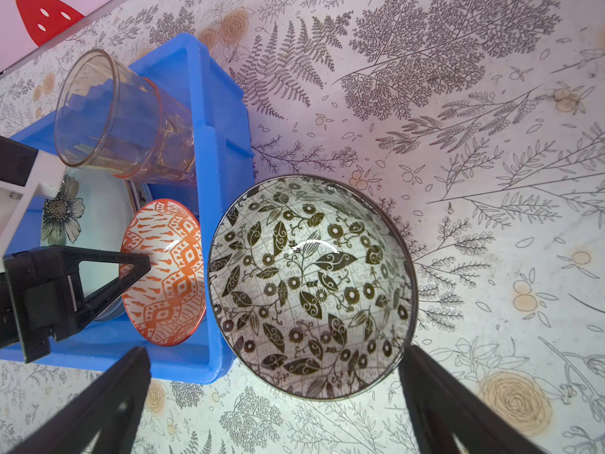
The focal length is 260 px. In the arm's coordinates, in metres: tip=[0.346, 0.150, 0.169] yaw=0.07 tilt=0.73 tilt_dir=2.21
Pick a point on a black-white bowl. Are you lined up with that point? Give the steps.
Black-white bowl: at (310, 284)
Where the gripper would land, going straight down: (334, 309)
Gap right in the image ≈ -0.017 m
Gap up in the image ≈ 0.014 m
Image right, in the arm's axes = (cos(yaw), sin(yaw)) = (cos(0.07), sin(0.07)) = (0.998, 0.070)
Image up, in the arm's axes = (-sin(yaw), cos(yaw)) = (-0.070, 0.998)
Move = gap right × image right + gap up × image up = -0.017 × (0.998, 0.070) + 0.014 × (-0.070, 0.998) = (-0.018, 0.013) m
Target = tip + move = (0.346, 0.150) + (-0.018, 0.013) = (0.328, 0.163) m
Length of the move = √((-0.018)² + 0.013²) = 0.022 m
Lined up (within 0.02 m)? 0.022 ≥ 0.02, so no
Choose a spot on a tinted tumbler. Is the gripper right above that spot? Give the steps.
Tinted tumbler: at (119, 114)
Where the gripper would land, going straight down: (334, 309)
Gap right in the image ≈ -0.126 m
Gap up in the image ≈ 0.125 m
Image right, in the arm's axes = (cos(yaw), sin(yaw)) = (cos(0.07), sin(0.07)) = (0.998, 0.070)
Image up, in the arm's axes = (-sin(yaw), cos(yaw)) = (-0.070, 0.998)
Move = gap right × image right + gap up × image up = -0.126 × (0.998, 0.070) + 0.125 × (-0.070, 0.998) = (-0.134, 0.116) m
Target = tip + move = (0.346, 0.150) + (-0.134, 0.116) = (0.212, 0.266) m
Length of the move = √((-0.134)² + 0.116²) = 0.177 m
Lined up (within 0.02 m)? 0.177 ≥ 0.02, so no
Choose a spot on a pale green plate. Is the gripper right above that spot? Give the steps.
Pale green plate: at (94, 211)
Where the gripper would land, going straight down: (334, 309)
Gap right in the image ≈ -0.318 m
Gap up in the image ≈ 0.085 m
Image right, in the arm's axes = (cos(yaw), sin(yaw)) = (cos(0.07), sin(0.07)) = (0.998, 0.070)
Image up, in the arm's axes = (-sin(yaw), cos(yaw)) = (-0.070, 0.998)
Move = gap right × image right + gap up × image up = -0.318 × (0.998, 0.070) + 0.085 × (-0.070, 0.998) = (-0.323, 0.063) m
Target = tip + move = (0.346, 0.150) + (-0.323, 0.063) = (0.023, 0.213) m
Length of the move = √((-0.323)² + 0.063²) = 0.329 m
Lined up (within 0.02 m)? 0.329 ≥ 0.02, so no
